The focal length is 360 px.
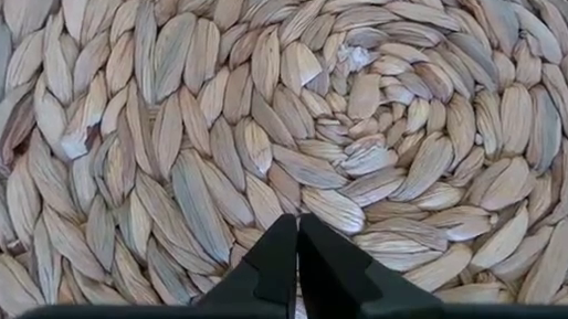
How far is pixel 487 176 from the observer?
13.7 centimetres

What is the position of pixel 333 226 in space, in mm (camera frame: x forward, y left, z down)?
(135, -18, 25)

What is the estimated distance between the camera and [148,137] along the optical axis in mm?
141

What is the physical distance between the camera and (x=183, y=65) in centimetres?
14.8

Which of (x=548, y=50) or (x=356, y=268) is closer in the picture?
(x=356, y=268)

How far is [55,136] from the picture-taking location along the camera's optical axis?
139mm

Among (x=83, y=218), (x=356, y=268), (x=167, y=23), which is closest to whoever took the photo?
(x=356, y=268)

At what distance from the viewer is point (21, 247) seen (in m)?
0.13

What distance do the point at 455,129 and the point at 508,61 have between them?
1.45 inches

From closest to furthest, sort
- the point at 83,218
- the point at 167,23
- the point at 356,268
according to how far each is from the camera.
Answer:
1. the point at 356,268
2. the point at 83,218
3. the point at 167,23

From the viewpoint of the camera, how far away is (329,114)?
5.62 inches

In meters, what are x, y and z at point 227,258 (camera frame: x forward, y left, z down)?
(0.131, 0.021, 0.037)

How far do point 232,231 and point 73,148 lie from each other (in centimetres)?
7.1

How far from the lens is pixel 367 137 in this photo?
14.1 cm

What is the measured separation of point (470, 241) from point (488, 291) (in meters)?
0.02

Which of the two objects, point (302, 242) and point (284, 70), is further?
point (284, 70)

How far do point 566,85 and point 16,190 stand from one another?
21.6 centimetres

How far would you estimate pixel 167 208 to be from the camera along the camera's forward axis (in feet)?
0.44

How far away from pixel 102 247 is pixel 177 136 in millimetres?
50

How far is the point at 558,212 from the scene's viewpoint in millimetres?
137

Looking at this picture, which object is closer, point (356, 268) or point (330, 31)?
point (356, 268)

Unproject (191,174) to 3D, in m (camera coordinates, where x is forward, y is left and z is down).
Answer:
(0.138, 0.036, 0.006)

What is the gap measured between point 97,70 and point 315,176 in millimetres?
100
